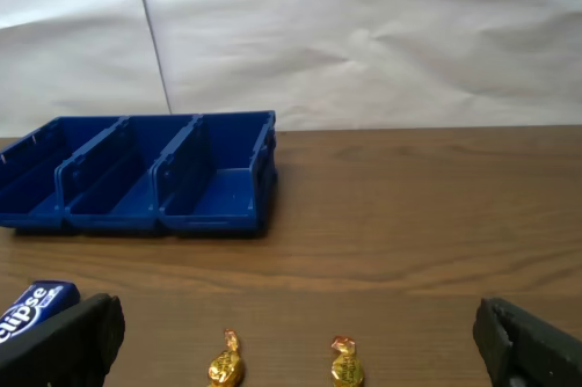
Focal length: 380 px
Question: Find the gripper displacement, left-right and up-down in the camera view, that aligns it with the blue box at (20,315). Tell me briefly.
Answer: 21.7 cm left and 15.1 cm down, then it's aligned.

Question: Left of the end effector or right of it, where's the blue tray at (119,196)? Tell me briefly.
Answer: For the blue tray at (119,196), it's left.

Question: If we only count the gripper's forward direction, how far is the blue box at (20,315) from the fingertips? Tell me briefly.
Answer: Around 12.6 cm forward.

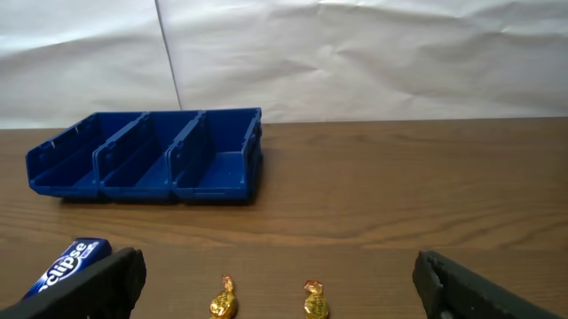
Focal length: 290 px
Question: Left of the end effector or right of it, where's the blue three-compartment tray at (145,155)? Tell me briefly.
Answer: For the blue three-compartment tray at (145,155), it's left.

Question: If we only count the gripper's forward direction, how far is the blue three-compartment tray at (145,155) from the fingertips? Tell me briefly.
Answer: Around 34.3 cm forward.

